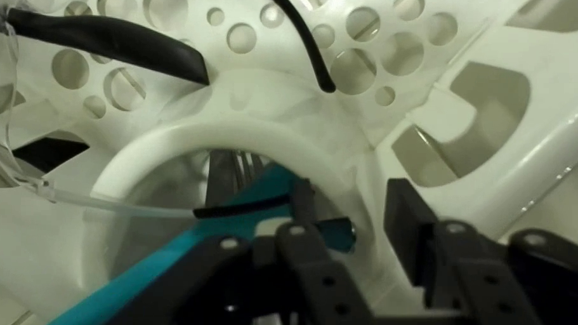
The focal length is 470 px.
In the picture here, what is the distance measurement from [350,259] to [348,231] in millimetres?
14

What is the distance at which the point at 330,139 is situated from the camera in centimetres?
20.1

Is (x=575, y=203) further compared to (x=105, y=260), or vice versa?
(x=575, y=203)

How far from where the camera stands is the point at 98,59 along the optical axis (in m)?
0.26

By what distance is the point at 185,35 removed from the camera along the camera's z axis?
0.835 feet

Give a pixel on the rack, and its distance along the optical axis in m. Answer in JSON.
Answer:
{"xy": [575, 98], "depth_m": 0.162}

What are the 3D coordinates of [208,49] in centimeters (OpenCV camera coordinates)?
(-4.5, -6.3, 25.6)

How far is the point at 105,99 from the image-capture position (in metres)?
0.27

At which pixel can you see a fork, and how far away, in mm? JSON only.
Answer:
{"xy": [242, 168], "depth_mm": 260}

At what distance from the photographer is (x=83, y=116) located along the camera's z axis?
10.75 inches

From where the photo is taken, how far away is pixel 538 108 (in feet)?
0.56

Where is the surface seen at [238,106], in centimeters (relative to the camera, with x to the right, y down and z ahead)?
(-2.1, -2.4, 19.4)

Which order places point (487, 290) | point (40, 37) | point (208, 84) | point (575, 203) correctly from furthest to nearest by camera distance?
1. point (575, 203)
2. point (208, 84)
3. point (40, 37)
4. point (487, 290)

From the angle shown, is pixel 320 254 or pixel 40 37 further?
pixel 40 37

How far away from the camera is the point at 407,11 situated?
24.6 centimetres

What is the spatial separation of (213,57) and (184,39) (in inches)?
0.73

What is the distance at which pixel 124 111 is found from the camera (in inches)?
10.68

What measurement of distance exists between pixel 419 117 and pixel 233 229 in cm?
11.8

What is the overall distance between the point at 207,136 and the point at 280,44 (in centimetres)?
10.4
